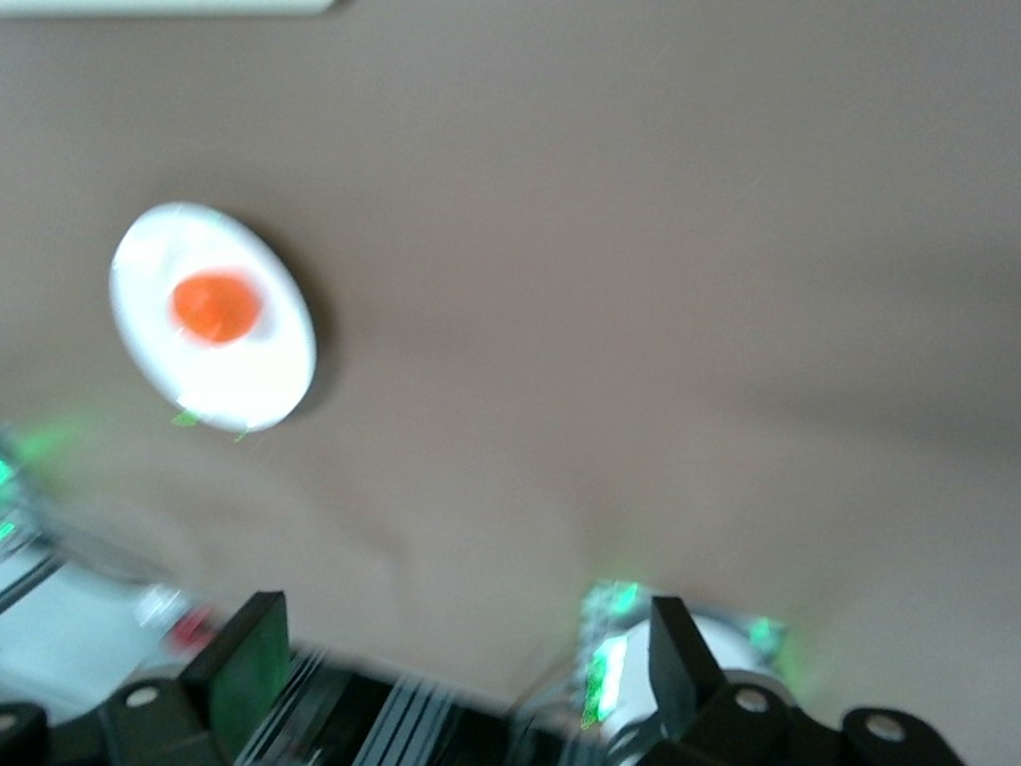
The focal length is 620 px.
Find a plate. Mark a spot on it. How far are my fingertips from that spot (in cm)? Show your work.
Where the fingertips would meet: at (473, 610), depth ≈ 16.4 cm
Plate: at (262, 391), depth ≈ 63.6 cm
Forward = object depth - fingertip depth = 63.6 - 16.4 = 47.2 cm
Right of the fingertips ≈ -25.0 cm
Down from the fingertips ≈ -5.3 cm
Total distance = √(forward² + right² + down²) = √(47.2² + (-25.0)² + (-5.3)²) = 53.7 cm
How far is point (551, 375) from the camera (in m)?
0.547
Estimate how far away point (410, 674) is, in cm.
84.5
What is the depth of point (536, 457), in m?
0.595
